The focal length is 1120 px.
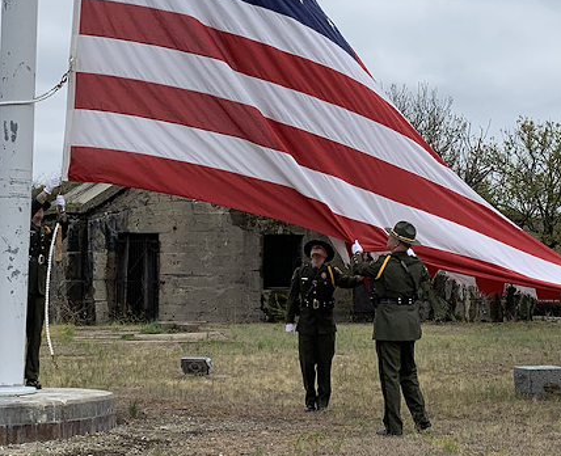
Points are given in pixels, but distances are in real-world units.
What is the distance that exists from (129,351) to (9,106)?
10.4m

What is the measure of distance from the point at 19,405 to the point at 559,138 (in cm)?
2473

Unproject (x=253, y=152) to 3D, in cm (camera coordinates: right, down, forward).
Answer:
(-21, -58, 869)

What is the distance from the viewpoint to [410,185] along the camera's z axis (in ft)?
29.9

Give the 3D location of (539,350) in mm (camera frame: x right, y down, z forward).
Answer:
(4688, 2226, 20154)

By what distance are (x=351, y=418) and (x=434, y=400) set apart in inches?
75.0

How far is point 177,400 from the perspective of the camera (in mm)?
12047

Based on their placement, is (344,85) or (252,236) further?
(252,236)

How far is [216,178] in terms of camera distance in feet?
28.2

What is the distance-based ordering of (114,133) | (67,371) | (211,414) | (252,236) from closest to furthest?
(114,133)
(211,414)
(67,371)
(252,236)

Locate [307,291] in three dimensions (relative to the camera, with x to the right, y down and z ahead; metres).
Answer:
(0.27, 0.63, 11.26)

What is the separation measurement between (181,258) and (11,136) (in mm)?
20961

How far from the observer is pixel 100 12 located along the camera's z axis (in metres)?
8.78

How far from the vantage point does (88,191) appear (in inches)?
1235

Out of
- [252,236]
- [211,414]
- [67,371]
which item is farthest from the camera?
[252,236]

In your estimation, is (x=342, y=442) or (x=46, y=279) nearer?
(x=342, y=442)

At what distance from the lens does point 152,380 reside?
14191mm

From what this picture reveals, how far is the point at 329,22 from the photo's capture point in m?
9.48

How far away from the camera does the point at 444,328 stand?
2815cm

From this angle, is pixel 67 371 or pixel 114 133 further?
pixel 67 371

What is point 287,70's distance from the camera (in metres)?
8.98

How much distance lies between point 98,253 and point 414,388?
70.1 ft

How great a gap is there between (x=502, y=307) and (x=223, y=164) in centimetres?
2435
